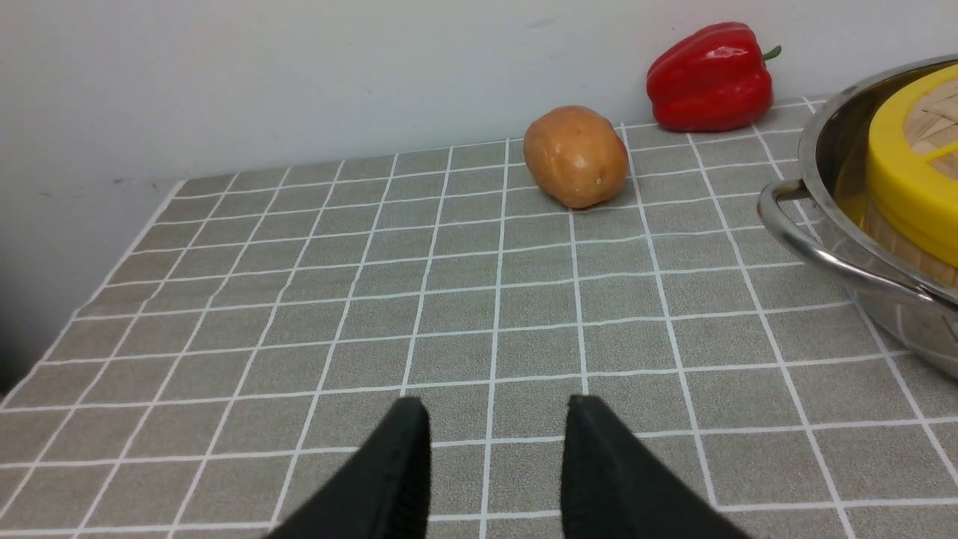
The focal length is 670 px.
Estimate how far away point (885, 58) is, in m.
0.54
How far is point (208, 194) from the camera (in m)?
0.58
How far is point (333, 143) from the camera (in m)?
0.60
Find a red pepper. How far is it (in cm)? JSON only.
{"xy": [710, 75], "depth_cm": 50.0}
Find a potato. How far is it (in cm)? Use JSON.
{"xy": [575, 156], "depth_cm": 43.8}
